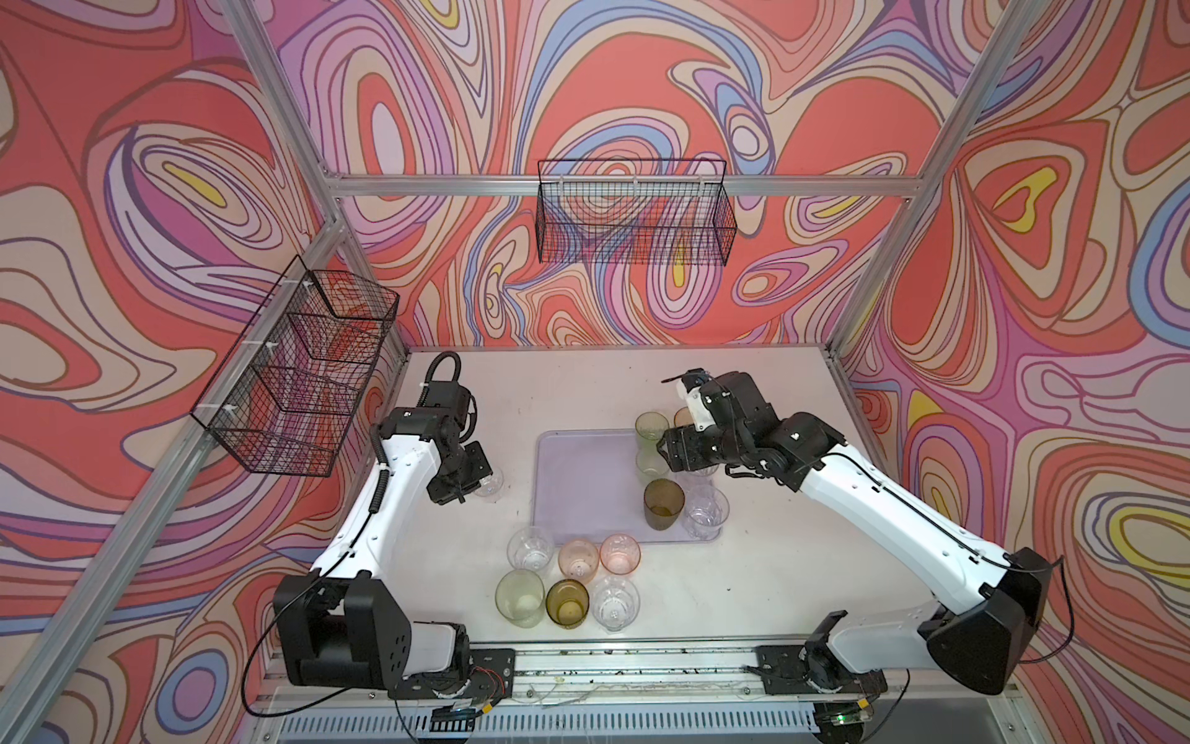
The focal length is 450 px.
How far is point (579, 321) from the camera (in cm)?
121.3
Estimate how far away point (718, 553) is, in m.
0.89
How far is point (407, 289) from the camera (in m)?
1.11
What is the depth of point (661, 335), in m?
1.25
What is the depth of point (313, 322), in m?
0.77
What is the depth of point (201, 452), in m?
0.61
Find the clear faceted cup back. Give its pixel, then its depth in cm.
(708, 511), 92.0 cm
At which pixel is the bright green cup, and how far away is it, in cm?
(651, 425), 98.0 cm
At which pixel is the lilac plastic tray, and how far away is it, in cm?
(586, 483), 96.3 cm
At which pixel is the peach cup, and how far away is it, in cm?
(579, 558), 86.2 cm
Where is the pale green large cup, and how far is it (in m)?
(519, 596), 0.832 m
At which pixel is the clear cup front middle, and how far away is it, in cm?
(617, 601), 82.4 cm
